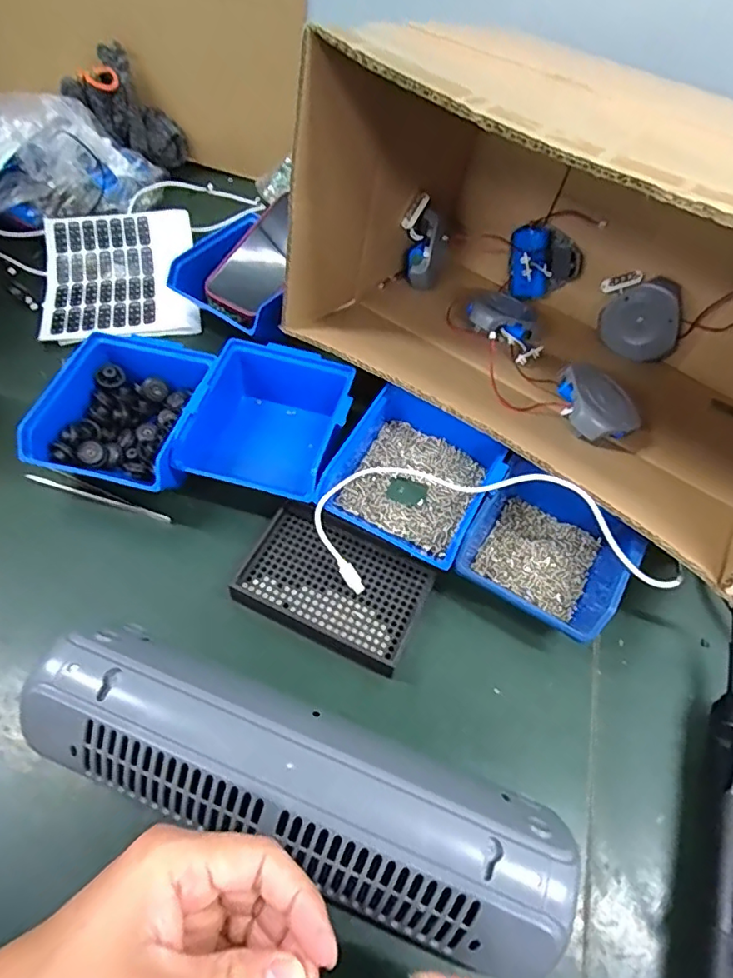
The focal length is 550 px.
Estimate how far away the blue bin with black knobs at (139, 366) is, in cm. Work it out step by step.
Opposite edges: (16, 431), (182, 476)
True size ≈ 14.6 cm
Size in the image = √((182 − 16)² + (476 − 431)²) = 172 px
Distance from the camera = focal length × true size ÷ size in the image = 550 × 14.6 ÷ 172 = 46.7 cm
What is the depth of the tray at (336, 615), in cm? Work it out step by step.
Opposite edges: (255, 546), (413, 626)
True size ≈ 13.5 cm
Size in the image = √((413 − 255)² + (626 − 546)²) = 177 px
Distance from the camera = focal length × true size ÷ size in the image = 550 × 13.5 ÷ 177 = 41.9 cm
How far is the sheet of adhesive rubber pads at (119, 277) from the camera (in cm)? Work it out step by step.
Opposite edges: (41, 312), (199, 312)
True size ≈ 17.4 cm
Size in the image = 199 − 41 = 158 px
Distance from the camera = focal length × true size ÷ size in the image = 550 × 17.4 ÷ 158 = 60.6 cm
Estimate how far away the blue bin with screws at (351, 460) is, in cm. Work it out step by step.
Opposite edges: (341, 444), (474, 518)
True size ≈ 12.4 cm
Size in the image = √((474 − 341)² + (518 − 444)²) = 152 px
Distance from the camera = focal length × true size ÷ size in the image = 550 × 12.4 ÷ 152 = 44.9 cm
